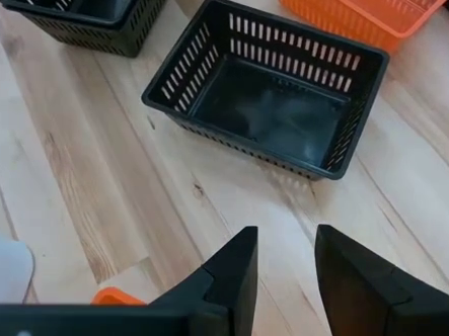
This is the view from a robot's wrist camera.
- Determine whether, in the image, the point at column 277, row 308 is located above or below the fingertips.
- Below.
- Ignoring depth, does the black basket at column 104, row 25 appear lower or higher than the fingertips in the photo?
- Higher.
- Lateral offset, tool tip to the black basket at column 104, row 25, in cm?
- 13.4 centimetres left.
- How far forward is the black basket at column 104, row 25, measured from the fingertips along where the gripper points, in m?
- 0.194 metres.
